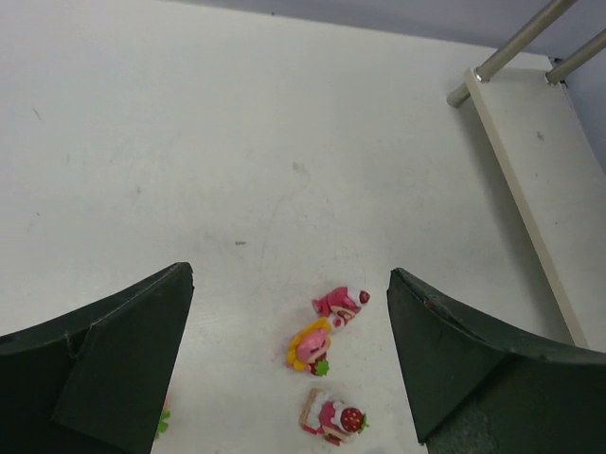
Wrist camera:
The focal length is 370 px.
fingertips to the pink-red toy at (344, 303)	24.4 cm
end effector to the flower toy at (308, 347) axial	5.7 cm
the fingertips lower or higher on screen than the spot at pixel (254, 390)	higher
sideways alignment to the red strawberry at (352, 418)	right: 5.1 cm
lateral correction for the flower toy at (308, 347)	right
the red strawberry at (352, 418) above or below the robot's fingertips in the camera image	below
